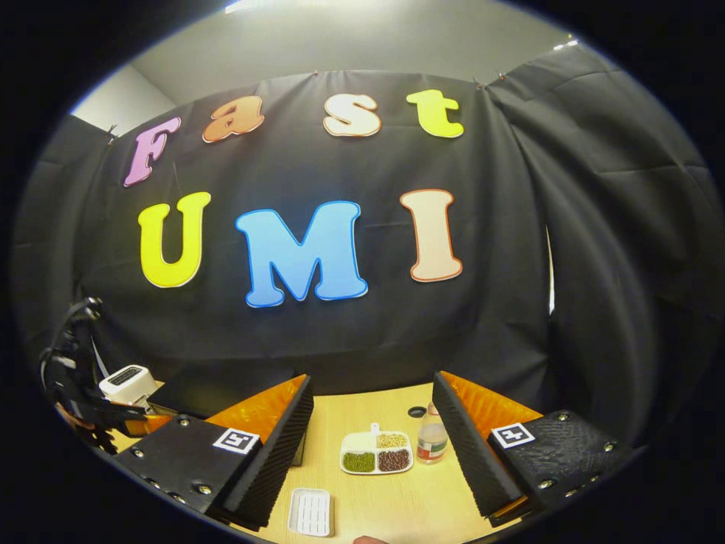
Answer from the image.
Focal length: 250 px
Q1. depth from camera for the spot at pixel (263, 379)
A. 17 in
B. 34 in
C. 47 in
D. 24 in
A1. D

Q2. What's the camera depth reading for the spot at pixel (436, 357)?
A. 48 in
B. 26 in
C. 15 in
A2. B

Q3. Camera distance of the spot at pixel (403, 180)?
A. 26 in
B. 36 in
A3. A

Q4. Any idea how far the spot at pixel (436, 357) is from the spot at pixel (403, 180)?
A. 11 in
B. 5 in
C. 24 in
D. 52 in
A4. C

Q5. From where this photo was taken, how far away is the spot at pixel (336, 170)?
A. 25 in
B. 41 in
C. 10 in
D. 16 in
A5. A

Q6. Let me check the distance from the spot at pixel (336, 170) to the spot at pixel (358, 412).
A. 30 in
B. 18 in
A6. A

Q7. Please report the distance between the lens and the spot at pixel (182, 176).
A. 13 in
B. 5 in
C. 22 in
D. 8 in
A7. C

